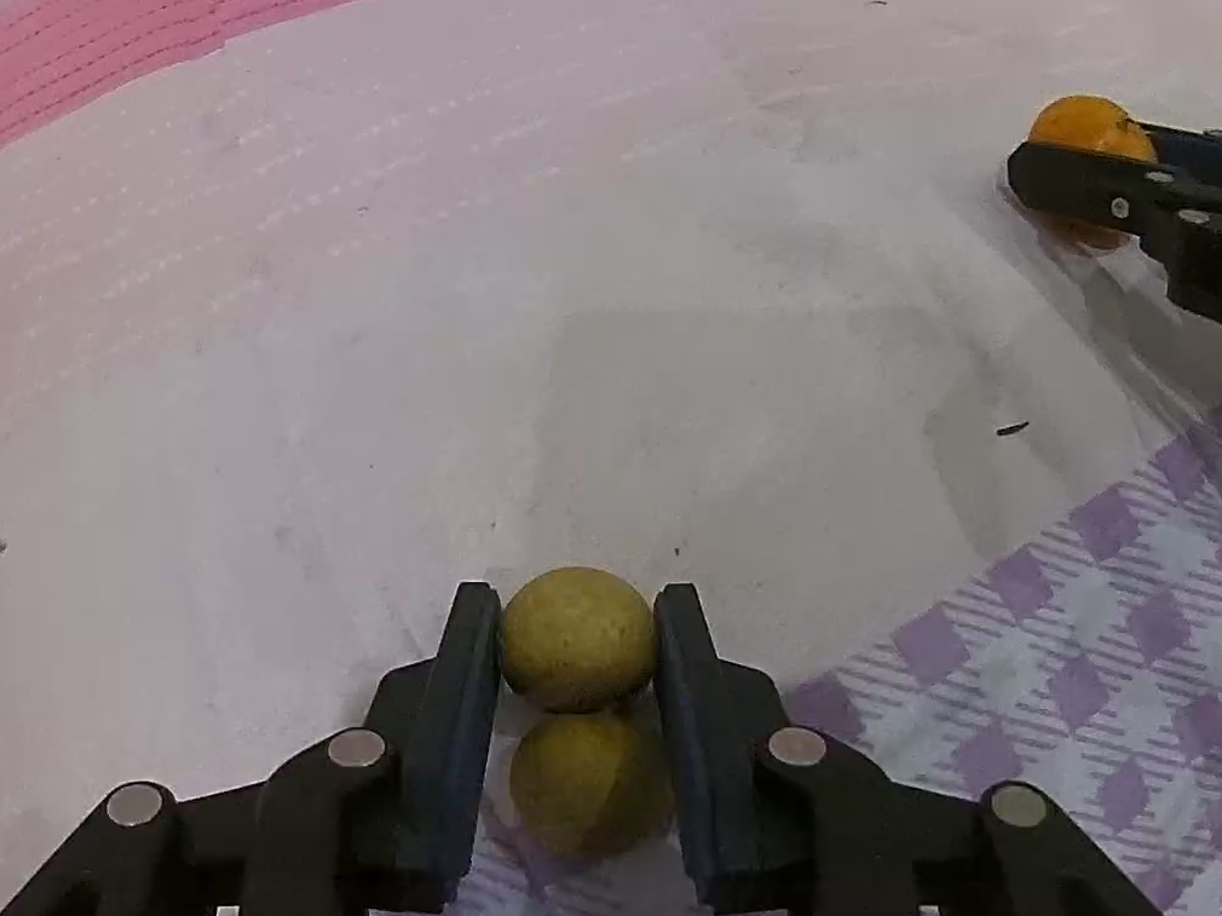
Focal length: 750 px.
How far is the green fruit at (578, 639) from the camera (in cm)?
10.9
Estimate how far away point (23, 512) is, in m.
0.134
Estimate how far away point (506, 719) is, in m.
0.113
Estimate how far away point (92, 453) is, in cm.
14.1
